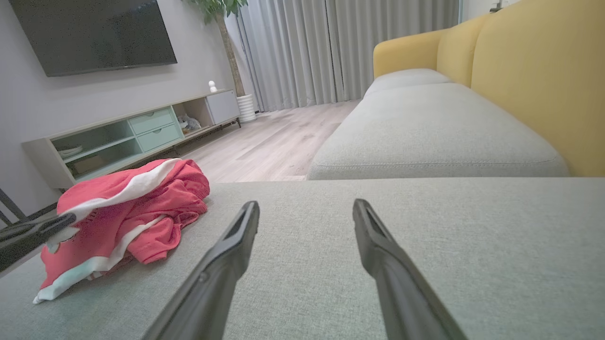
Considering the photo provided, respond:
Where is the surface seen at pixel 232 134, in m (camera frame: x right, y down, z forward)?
(-0.823, -0.632, 2.703)

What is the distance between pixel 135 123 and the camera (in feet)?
5.981

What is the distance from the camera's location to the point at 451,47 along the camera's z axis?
5.117ft

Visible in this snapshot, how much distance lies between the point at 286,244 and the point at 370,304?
11.4 cm

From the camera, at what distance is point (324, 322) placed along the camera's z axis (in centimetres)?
17.8

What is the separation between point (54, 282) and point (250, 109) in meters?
3.243

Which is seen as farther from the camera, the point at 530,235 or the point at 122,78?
the point at 122,78

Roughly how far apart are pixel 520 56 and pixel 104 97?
2.655 metres

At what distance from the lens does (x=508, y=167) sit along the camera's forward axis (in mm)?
431

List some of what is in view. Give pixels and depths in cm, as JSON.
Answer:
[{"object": "garment", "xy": [128, 213], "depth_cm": 29.0}, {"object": "yellow backrest", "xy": [539, 71], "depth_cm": 58.8}]

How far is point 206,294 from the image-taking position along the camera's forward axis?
67mm

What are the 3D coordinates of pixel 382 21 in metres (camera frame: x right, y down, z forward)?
(0.987, -2.083, 2.834)

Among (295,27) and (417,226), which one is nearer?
(417,226)

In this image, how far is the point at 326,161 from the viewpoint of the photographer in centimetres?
58.9

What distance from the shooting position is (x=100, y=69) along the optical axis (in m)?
1.783

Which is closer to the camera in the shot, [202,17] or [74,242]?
[74,242]

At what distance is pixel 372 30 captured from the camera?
2915 mm

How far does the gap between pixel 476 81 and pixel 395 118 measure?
30.35 inches
